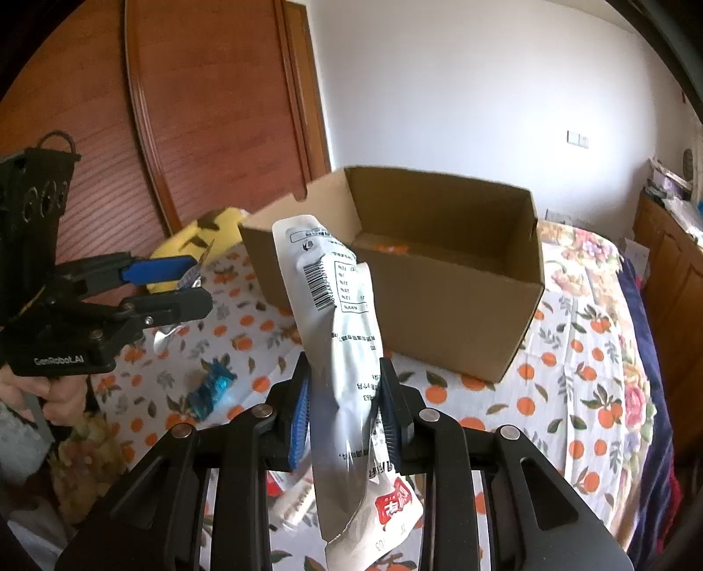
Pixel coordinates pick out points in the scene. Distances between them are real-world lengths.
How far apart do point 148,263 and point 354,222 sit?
0.36 m

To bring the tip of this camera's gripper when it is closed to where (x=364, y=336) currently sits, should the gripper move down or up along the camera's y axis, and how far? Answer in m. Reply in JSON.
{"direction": "up", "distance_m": 0.018}

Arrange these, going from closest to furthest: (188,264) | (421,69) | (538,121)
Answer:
(188,264), (538,121), (421,69)

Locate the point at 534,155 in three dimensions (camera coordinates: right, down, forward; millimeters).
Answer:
(1269, -904, 1312)

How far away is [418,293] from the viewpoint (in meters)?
0.20

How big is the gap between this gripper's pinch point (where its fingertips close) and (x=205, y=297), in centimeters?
8.4

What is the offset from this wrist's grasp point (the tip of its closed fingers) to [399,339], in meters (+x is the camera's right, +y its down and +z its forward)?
(0.052, 0.011, 0.125)

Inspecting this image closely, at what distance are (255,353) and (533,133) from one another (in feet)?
6.46

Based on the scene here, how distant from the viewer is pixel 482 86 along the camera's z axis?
1.22 meters

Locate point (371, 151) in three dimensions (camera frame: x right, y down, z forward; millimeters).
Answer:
(217, -1121, 1965)

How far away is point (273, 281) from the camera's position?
1.025 ft

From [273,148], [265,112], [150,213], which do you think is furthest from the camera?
[273,148]

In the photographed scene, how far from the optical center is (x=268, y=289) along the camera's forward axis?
0.33 meters

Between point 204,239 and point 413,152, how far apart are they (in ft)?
5.58

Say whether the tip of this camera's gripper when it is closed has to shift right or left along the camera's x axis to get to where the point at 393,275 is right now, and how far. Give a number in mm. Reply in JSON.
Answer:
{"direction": "right", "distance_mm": 37}

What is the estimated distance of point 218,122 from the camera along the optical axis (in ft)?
2.41

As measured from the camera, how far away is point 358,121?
1.85 m

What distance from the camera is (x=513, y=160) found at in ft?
4.66

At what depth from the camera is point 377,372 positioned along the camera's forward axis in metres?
0.10

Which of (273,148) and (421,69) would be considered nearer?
(273,148)

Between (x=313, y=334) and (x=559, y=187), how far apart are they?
2052mm

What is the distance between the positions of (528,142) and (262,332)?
1.93 metres

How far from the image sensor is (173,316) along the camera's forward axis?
12.3 cm

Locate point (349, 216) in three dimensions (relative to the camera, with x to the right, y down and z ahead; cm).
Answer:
(0.9, -12.7, 45.1)

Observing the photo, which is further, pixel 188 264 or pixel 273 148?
pixel 273 148

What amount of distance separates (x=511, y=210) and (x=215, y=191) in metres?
0.89

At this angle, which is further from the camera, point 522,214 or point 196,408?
point 522,214
